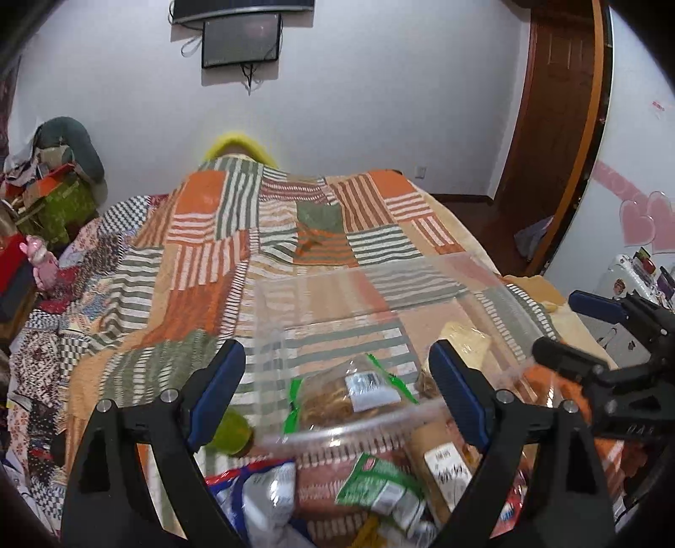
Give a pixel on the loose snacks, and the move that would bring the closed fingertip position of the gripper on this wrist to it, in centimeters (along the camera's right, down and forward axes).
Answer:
(379, 489), offset (2.9, 11.6, 0.2)

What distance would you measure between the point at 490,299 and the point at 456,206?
6.220 ft

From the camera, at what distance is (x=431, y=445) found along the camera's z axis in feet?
0.512

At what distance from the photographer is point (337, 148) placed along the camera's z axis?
144.5 cm

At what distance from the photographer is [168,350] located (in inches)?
9.64

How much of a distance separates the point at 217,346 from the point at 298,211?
1.142ft

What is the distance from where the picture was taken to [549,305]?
0.293 metres

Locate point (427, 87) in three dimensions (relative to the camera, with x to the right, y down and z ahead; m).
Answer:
(0.574, -1.188, 1.283)

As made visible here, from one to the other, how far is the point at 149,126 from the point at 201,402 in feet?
5.133

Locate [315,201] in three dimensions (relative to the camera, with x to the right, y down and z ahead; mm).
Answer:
(-55, -173, 612)

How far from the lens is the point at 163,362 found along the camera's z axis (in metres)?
0.229

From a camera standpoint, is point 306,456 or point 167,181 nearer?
point 306,456

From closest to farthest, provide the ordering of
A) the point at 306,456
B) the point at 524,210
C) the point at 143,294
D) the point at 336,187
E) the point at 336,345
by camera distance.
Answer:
the point at 306,456
the point at 336,345
the point at 143,294
the point at 336,187
the point at 524,210

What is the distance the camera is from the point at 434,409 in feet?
0.493

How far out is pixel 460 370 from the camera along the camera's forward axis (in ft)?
0.273

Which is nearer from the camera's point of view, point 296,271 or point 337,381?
point 337,381

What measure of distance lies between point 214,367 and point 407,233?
50.5 cm

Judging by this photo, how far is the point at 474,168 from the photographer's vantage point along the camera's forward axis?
183.1 cm
